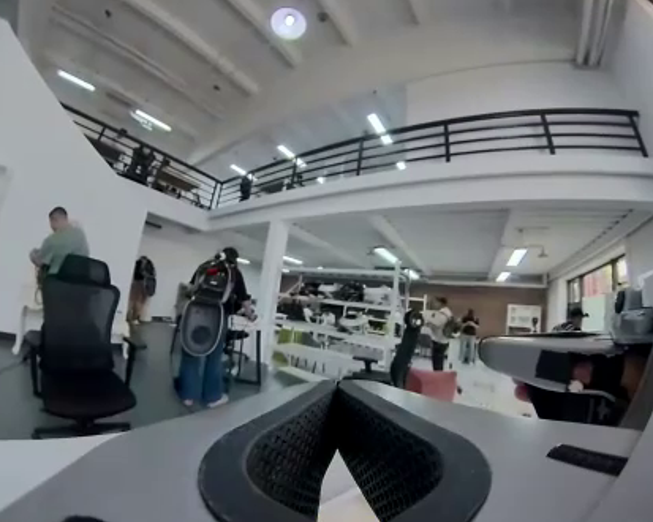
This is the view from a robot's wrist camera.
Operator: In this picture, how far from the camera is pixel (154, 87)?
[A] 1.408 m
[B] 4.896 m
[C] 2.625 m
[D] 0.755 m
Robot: [B]
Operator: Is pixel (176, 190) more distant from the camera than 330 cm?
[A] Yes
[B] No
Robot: [A]
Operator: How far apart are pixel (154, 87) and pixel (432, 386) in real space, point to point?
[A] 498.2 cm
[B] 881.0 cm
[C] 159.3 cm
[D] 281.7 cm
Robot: [B]
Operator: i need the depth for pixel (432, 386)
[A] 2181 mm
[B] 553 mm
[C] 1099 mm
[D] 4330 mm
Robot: [A]
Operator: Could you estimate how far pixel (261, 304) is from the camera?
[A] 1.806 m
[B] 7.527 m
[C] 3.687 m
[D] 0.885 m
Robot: [C]
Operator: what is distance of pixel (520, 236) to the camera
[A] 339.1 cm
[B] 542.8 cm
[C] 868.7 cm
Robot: [A]
